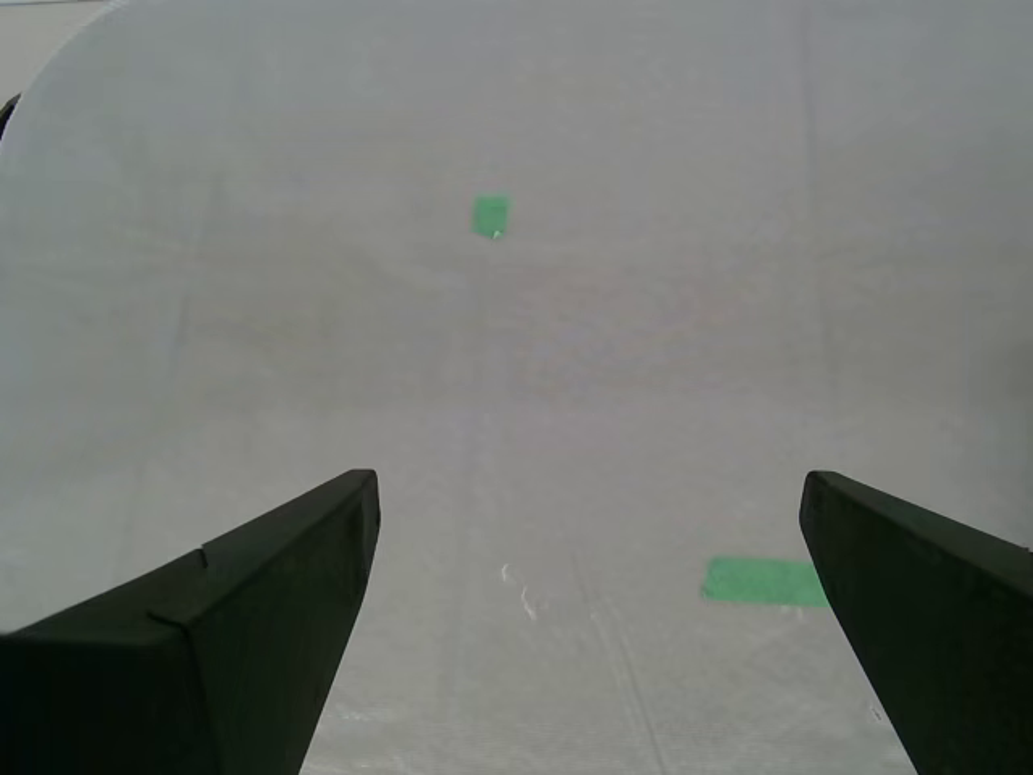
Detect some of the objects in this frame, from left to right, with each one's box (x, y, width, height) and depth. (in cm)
1. green tape piece: [471, 195, 39, 44], 34.7 cm
2. green tape piece: [702, 557, 126, 50], 27.4 cm

